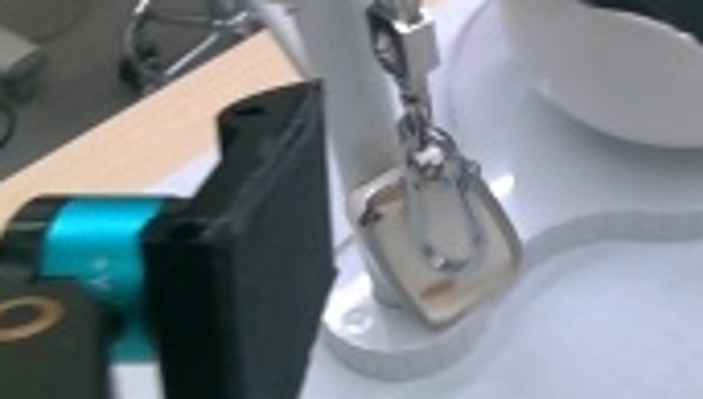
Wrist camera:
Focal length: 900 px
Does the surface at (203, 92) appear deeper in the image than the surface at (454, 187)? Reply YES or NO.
YES.
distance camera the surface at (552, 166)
32.2 cm.
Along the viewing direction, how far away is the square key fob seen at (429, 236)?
26.3 cm.
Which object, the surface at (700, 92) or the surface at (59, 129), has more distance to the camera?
The surface at (59, 129).
